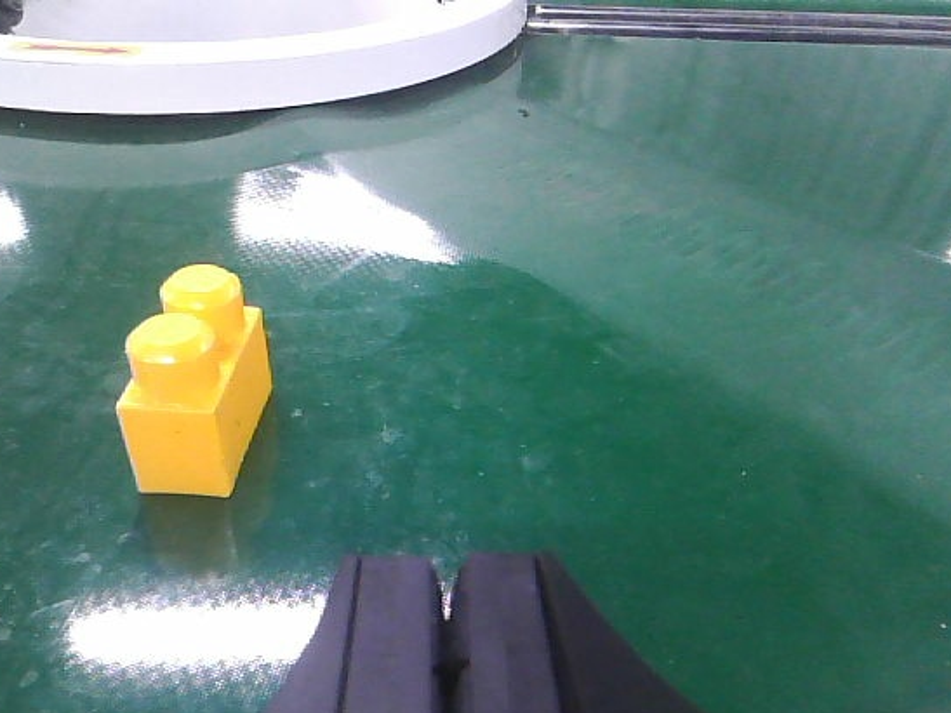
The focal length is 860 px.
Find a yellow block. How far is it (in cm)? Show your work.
Pixel: (197, 393)
Edge pixels: (188, 494), (203, 265)
Apparent size = sqrt((203 - 188)^2 + (494 - 265)^2) = 229 px
True size ≈ 7.7 cm
Distance = focal length * true size / apparent size = 860 * 7.7 / 229 = 28.9 cm
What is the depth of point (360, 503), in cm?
28.9
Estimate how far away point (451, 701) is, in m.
0.086
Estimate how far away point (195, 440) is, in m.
0.272
